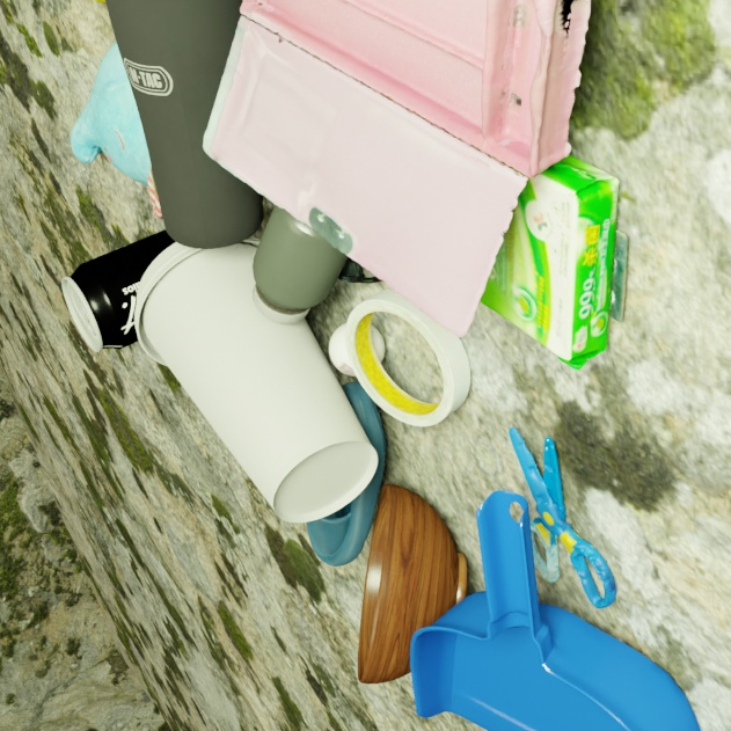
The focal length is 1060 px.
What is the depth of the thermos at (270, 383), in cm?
79.6
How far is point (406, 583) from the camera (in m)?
0.762
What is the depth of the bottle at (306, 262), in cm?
72.9
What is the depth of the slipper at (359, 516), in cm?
86.6
